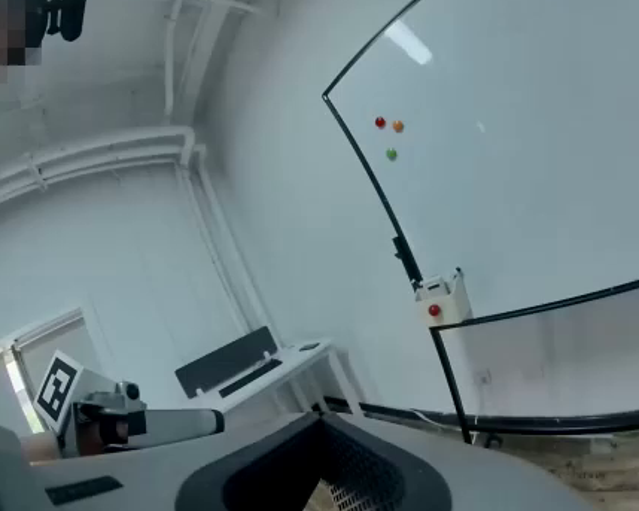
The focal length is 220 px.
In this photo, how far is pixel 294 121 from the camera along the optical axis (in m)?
1.45

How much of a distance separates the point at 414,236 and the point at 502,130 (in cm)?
36.4

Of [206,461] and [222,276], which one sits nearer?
[206,461]

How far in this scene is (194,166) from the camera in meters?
2.15

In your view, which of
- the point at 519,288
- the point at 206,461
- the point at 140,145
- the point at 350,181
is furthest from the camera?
the point at 140,145

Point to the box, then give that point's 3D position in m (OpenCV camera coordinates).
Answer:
[447,300], at (0.324, 0.103, 0.511)

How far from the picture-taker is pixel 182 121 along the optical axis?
7.187 feet

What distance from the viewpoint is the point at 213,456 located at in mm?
53

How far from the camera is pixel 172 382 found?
4.328 feet

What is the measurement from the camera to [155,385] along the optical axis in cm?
124.5

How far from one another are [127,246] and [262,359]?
1446 mm

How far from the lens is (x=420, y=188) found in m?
0.61

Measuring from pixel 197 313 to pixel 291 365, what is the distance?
2.969 ft

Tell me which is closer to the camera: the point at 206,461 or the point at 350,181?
the point at 206,461

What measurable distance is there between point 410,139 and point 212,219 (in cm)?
191.1

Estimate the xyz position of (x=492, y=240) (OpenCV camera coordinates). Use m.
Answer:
(0.433, -0.054, 0.492)

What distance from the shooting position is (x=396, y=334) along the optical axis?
119.9 cm

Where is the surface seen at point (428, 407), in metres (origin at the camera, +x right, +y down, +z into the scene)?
(0.691, 0.927, 1.113)
